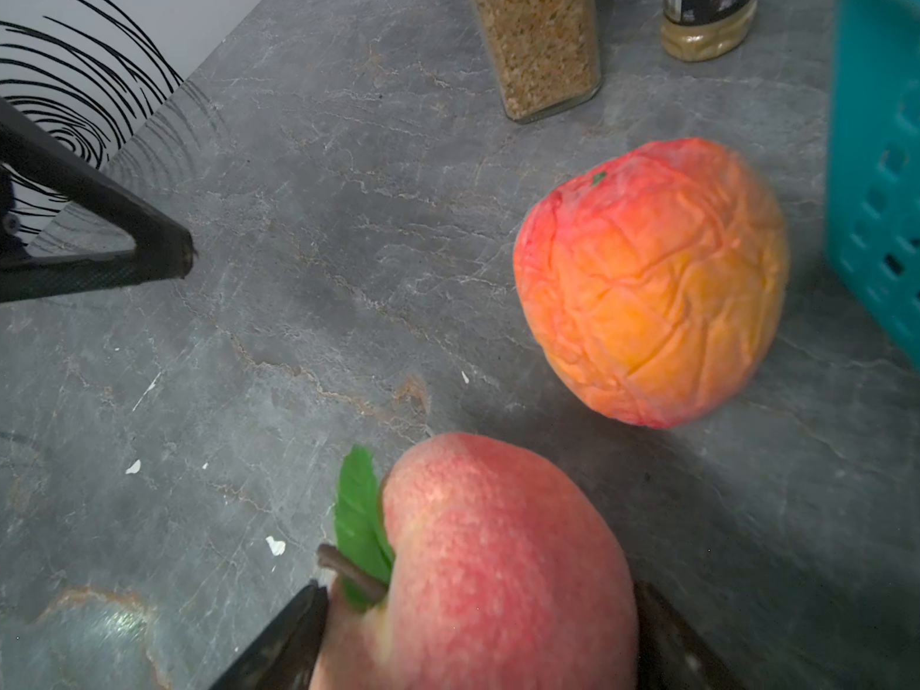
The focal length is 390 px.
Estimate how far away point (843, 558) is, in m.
0.105
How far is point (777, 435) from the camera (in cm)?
12.0
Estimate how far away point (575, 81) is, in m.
0.191
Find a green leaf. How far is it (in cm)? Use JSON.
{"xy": [361, 535], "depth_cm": 9.4}
